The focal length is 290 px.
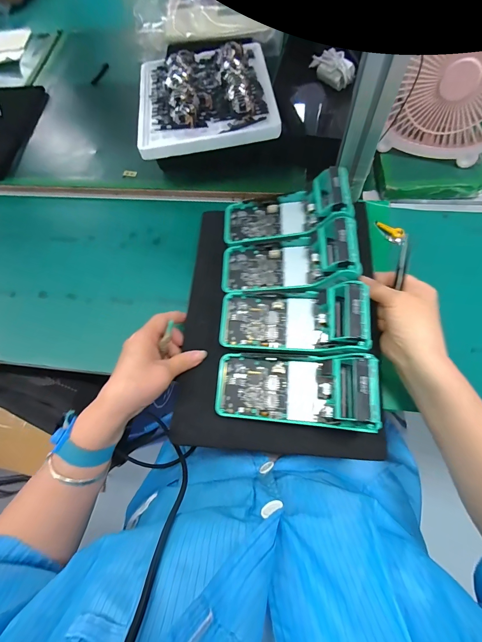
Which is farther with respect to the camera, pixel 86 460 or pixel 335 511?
pixel 86 460

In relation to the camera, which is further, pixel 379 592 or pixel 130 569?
pixel 130 569

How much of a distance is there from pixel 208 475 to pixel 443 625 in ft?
0.861

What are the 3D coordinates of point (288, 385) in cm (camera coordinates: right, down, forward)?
(5.6, 7.6, 34.4)

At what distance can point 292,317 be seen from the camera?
36.5cm

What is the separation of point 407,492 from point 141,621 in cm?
42.2

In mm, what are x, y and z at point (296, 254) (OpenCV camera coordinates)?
(76, -91, 401)

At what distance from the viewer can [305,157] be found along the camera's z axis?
0.499 m

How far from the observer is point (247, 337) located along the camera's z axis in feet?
1.215

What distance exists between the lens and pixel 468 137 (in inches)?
16.47

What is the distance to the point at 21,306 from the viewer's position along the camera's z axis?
0.452 meters

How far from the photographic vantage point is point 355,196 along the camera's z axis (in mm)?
440

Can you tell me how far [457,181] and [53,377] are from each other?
711mm

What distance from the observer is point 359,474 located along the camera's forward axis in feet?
1.393

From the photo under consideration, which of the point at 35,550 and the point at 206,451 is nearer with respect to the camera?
the point at 35,550

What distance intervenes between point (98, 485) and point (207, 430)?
5.29 inches

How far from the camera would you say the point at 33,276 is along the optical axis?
454 millimetres

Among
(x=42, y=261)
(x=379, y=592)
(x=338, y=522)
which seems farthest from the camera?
(x=42, y=261)

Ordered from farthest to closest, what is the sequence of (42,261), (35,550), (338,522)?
(42,261), (35,550), (338,522)

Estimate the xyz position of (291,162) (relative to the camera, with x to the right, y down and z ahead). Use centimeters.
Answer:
(8.8, -27.7, 50.7)

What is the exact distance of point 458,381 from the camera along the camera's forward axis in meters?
0.287

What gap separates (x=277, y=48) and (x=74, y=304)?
587 mm

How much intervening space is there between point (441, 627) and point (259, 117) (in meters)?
0.546
